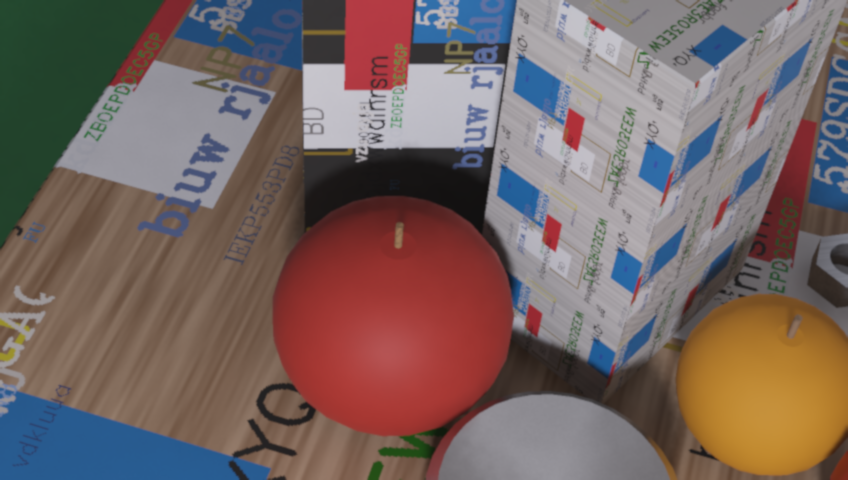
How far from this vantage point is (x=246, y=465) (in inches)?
18.85

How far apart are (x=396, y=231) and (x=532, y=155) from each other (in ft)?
0.168

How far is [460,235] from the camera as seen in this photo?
1.501ft

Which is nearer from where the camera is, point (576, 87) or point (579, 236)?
point (576, 87)

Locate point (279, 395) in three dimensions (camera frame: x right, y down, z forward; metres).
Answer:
(-0.053, 0.057, 0.498)

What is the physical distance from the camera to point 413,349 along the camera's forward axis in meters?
0.436

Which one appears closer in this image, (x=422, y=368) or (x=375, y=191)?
(x=422, y=368)

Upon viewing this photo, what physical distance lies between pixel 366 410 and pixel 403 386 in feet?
0.056

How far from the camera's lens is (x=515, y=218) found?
47.3 cm

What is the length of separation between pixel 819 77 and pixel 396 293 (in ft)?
0.925

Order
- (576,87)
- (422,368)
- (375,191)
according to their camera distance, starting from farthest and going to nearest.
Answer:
(375,191), (422,368), (576,87)

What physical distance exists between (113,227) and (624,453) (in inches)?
8.81

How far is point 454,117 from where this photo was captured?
1.592ft

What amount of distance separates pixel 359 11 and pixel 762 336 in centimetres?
17.2

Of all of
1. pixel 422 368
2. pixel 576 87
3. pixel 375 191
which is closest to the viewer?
pixel 576 87

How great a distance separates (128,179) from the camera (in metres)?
0.559

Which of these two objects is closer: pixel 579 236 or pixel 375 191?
pixel 579 236

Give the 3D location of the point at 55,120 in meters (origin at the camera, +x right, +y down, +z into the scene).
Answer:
(-0.380, -0.123, 1.408)

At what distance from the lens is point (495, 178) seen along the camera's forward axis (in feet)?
1.534

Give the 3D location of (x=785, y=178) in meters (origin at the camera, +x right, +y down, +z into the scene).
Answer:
(0.154, -0.026, 0.583)

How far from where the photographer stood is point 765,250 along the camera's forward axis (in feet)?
1.826

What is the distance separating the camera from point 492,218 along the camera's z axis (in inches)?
19.00

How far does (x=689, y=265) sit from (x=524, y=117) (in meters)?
0.090
